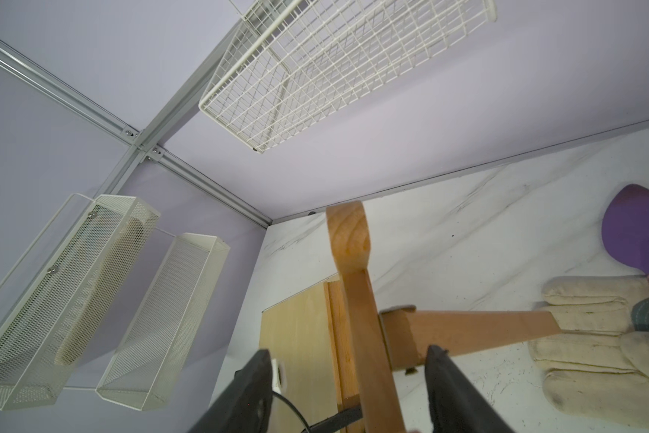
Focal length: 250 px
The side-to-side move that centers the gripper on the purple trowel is 35 centimeters to the right.
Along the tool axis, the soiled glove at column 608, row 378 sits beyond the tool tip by 10 centimeters.
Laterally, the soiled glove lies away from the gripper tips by 27 centimeters to the right.
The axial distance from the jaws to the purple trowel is 20 centimeters.
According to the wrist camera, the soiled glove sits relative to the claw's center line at 17 centimeters down.
